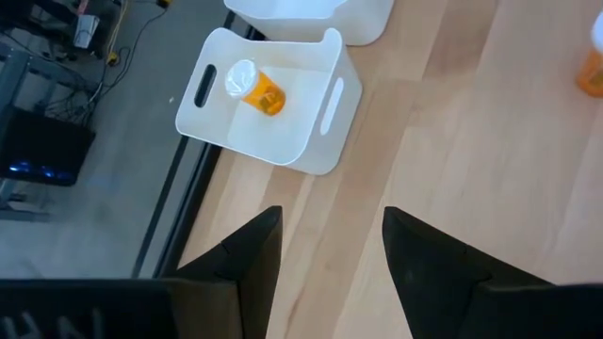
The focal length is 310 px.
Input: Does the orange bottle fit in 8.9 centimetres of space side to side?
Output: Yes
Input: Before I go further, how long is the orange bottle in centimeters? Roughly is fine. Tell me briefly.
Output: Probably 8 centimetres.
Input: If I'm looking through this camera, how far away is the orange bottle in centimeters? Roughly is fine. Tell me briefly.
Output: Close to 34 centimetres.
